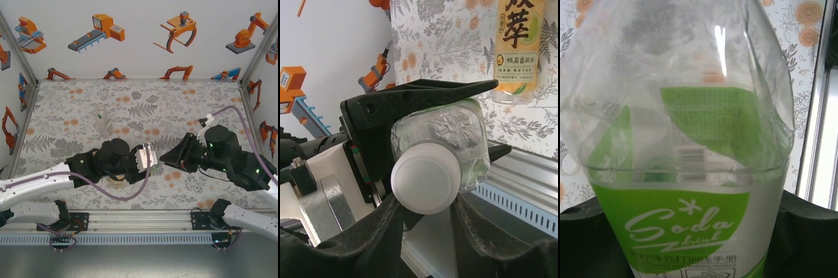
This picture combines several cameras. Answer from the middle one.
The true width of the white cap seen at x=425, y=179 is 3.2cm.
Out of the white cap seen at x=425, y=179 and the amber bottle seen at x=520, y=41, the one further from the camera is the amber bottle.
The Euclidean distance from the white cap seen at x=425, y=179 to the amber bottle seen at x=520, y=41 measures 31.6cm.
